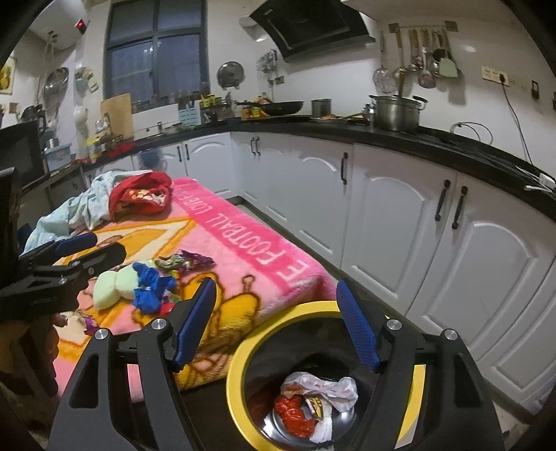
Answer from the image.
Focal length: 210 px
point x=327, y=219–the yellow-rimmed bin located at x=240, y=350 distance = 78.0cm
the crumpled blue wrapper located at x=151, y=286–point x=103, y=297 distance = 10.1cm
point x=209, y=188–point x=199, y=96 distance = 103.9cm
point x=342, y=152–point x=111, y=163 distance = 153.7cm
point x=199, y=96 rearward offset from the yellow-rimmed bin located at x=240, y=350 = 152.4cm
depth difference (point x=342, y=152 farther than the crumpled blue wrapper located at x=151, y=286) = 48.7cm
